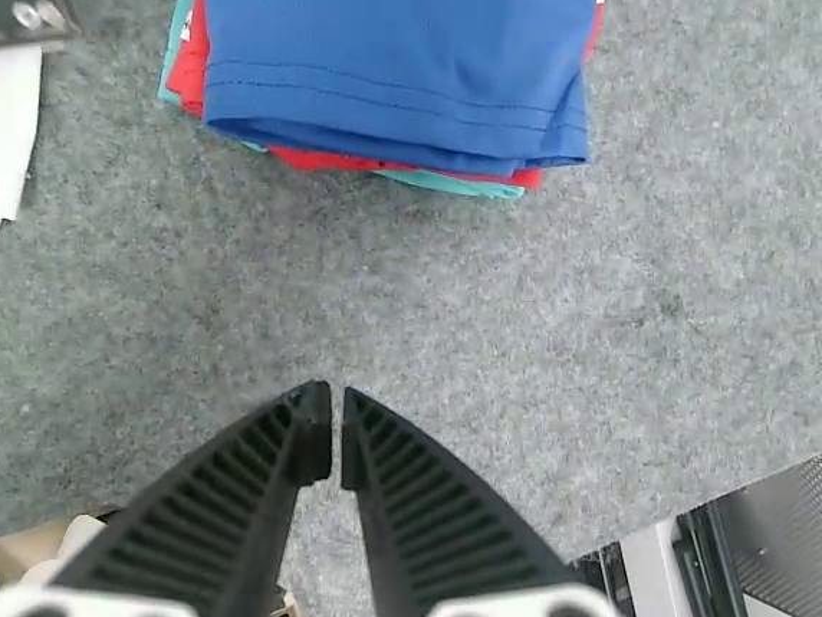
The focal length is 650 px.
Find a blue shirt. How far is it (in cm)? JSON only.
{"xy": [391, 36], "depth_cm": 21.0}
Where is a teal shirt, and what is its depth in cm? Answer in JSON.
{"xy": [456, 187], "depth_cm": 27.2}
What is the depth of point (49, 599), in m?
0.072
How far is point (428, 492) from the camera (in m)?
0.101
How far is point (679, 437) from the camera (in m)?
0.322
